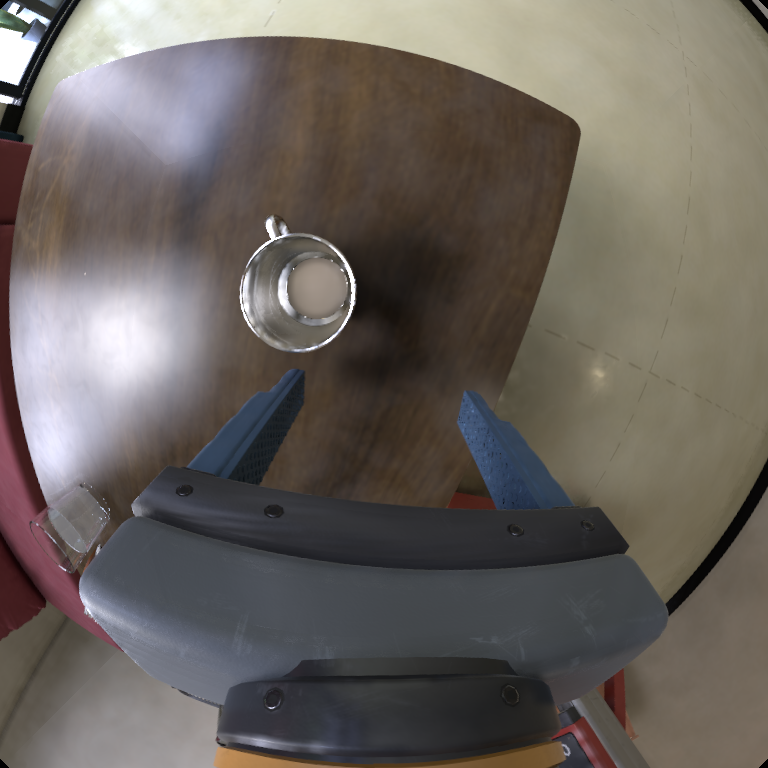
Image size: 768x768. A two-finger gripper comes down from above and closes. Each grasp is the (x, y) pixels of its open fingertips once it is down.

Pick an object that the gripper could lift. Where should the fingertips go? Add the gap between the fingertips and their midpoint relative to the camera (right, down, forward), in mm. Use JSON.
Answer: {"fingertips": [[298, 205], [322, 351]], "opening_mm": 90, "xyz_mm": [-44, -62, 179]}

